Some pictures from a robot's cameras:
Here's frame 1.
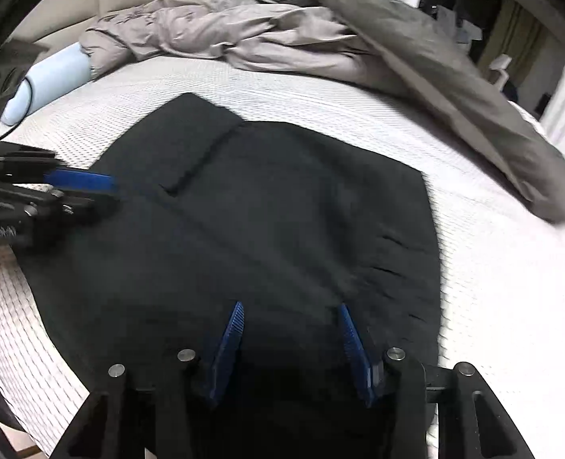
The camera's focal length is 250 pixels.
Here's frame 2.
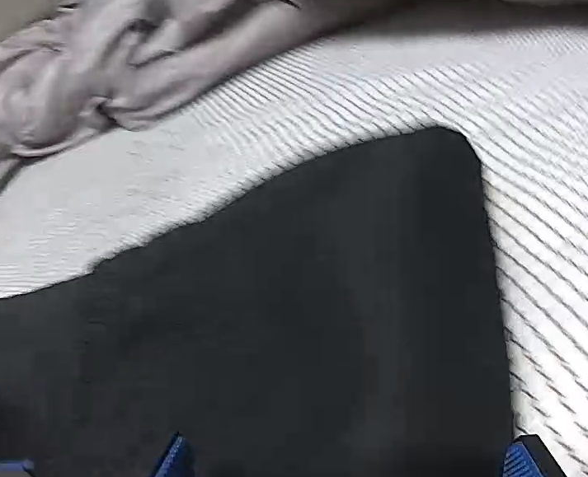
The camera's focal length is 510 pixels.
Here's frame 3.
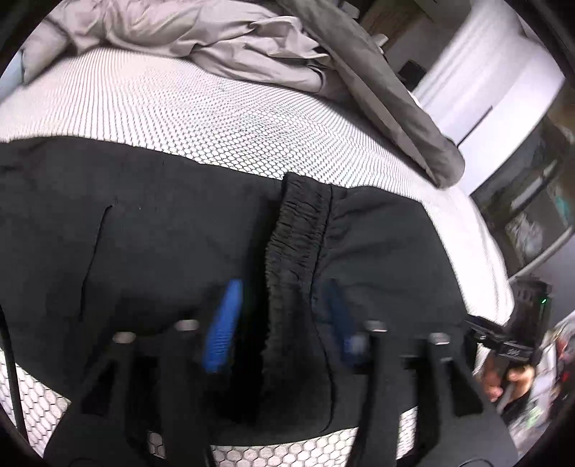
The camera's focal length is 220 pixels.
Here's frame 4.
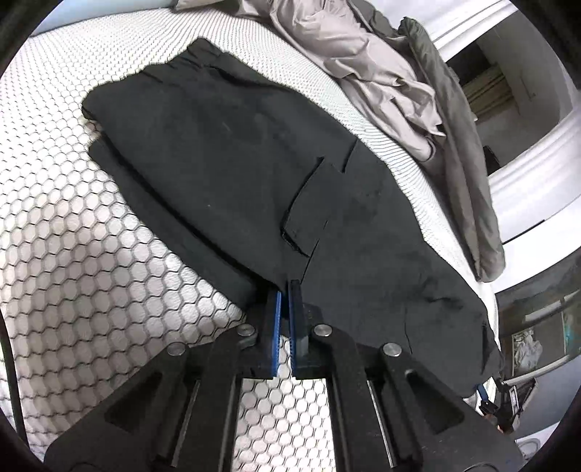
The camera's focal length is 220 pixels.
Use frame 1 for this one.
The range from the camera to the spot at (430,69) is 0.330 meters.
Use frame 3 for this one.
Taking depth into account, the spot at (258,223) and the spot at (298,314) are 0.082 meters apart.
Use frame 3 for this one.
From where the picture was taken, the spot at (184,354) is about 0.060 meters away.
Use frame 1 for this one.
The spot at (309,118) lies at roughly 0.363 meters from the camera.
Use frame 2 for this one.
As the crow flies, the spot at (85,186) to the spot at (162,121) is 0.144 meters.
